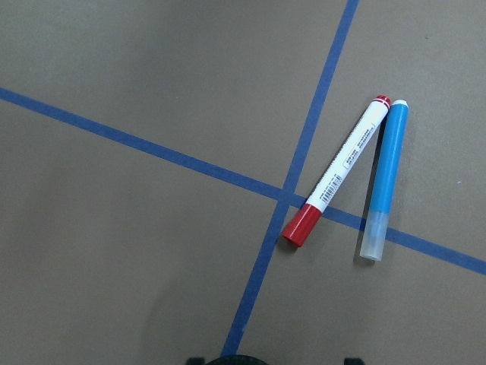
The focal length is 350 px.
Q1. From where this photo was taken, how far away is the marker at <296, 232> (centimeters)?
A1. 25.9 centimeters or so.

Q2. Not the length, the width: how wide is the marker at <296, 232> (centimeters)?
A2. About 1.5 centimeters.

